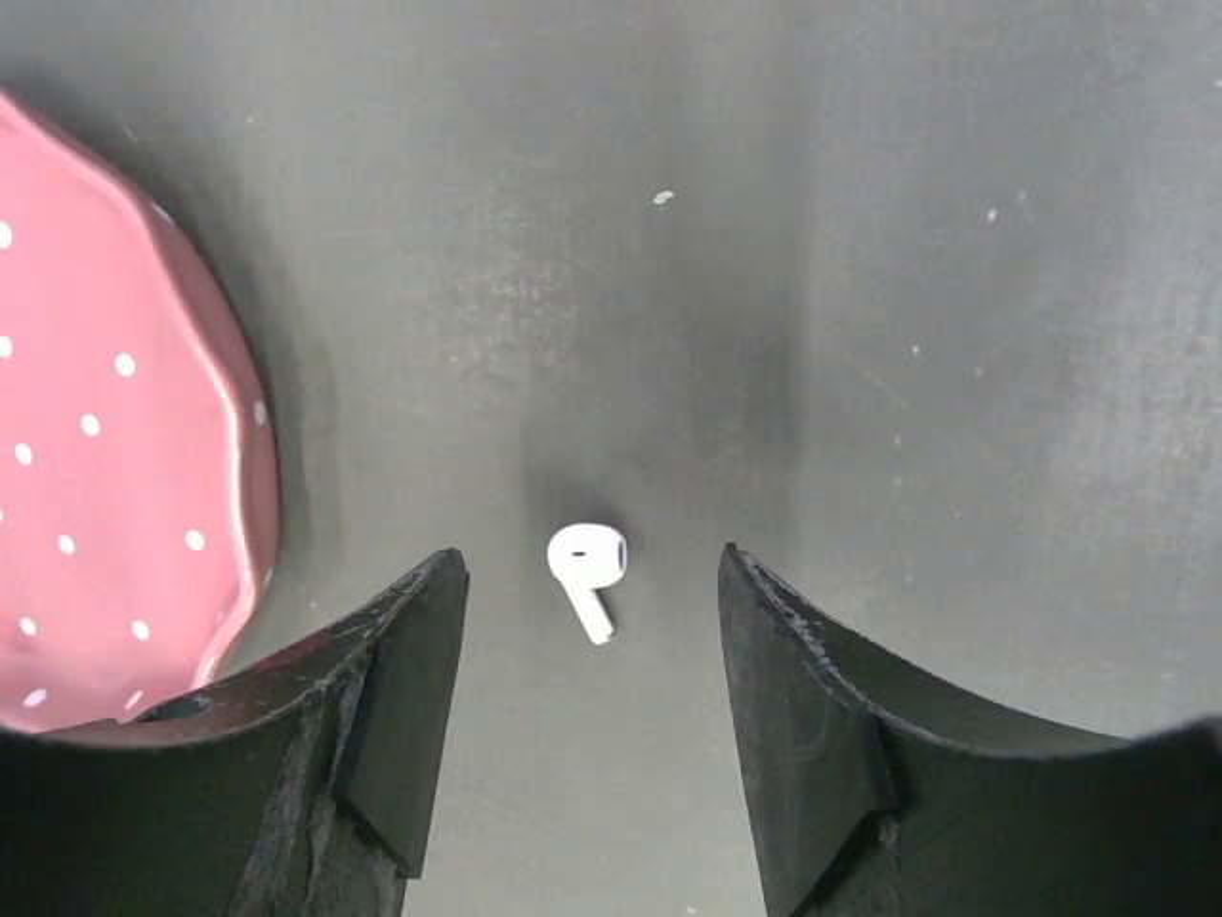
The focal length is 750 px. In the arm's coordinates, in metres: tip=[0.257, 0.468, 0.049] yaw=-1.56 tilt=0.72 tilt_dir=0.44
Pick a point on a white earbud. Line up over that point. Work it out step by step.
White earbud: pixel (587, 554)
Where the gripper would land: (639, 521)
Gap right in the picture ≈ -0.009 m
Gap up in the picture ≈ -0.007 m
Picture right, in the arm's axes = (cos(yaw), sin(yaw)) = (cos(-1.56), sin(-1.56)) = (0.011, -1.000)
Picture up, in the arm's axes = (-sin(yaw), cos(yaw)) = (1.000, 0.011)
Move = gap right × picture right + gap up × picture up = -0.009 × (0.011, -1.000) + (-0.007) × (1.000, 0.011) = (-0.007, 0.009) m
New position = tip + move = (0.257, 0.468) + (-0.007, 0.009) = (0.250, 0.477) m
Distance to move = √((-0.007)² + 0.009²) = 0.011 m
Lined up to begin with (within 0.02 m)? 0.011 < 0.02, so yes
